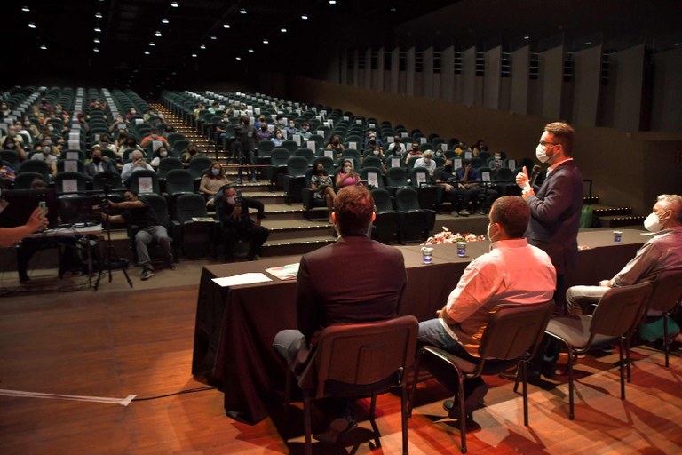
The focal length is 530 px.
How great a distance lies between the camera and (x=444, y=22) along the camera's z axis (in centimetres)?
1761

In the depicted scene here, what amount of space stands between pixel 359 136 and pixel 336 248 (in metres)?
11.9

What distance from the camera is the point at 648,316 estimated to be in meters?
3.54

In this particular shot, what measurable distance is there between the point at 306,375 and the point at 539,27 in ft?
48.6

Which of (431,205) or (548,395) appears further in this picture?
(431,205)

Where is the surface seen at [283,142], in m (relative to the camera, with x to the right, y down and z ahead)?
(-1.25, -1.85, 11.55)

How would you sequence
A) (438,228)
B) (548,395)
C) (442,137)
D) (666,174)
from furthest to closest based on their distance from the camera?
(442,137)
(666,174)
(438,228)
(548,395)

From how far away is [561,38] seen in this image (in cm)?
1226

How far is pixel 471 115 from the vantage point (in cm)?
1539

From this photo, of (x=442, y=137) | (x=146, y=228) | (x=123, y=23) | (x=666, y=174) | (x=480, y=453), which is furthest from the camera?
(x=123, y=23)

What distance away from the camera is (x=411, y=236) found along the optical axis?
8.87m

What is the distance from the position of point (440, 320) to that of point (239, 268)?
134 cm

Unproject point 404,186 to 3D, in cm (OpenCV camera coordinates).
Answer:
(119, -77, 995)

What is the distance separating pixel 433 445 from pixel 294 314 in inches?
41.2

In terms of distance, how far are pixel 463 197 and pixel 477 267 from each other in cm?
786

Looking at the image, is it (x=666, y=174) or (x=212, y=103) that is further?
(x=212, y=103)

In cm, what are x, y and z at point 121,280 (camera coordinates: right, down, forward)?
(-260, 63, 628)

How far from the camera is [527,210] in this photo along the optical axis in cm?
268

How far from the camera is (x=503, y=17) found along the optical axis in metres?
15.5

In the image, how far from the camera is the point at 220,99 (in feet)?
67.6

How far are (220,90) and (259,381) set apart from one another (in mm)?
27249

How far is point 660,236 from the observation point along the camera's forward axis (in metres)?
3.45
